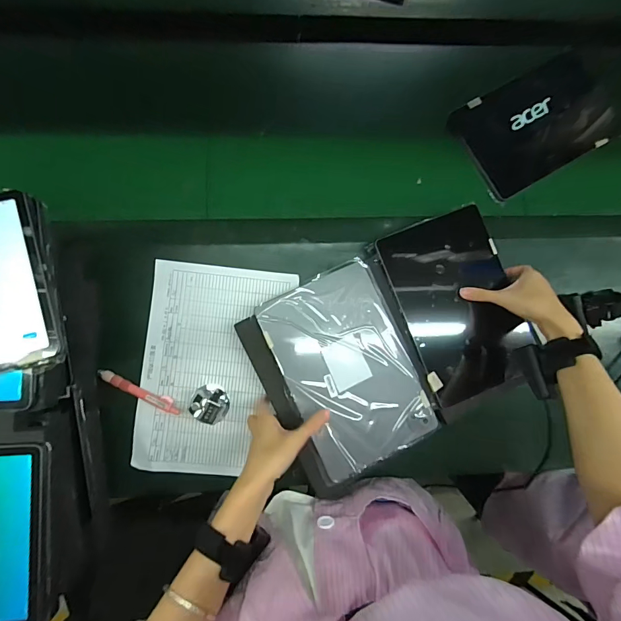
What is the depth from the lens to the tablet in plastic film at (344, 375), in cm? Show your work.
Edges: (298, 286), (382, 461)
True size across the line of sight ≈ 26.4 cm
Apparent size = √((382 - 298)² + (461 - 286)²) = 194 px
Focal length ≈ 380 px
Distance = focal length × true size / apparent size = 380 × 26.4 / 194 = 51.7 cm
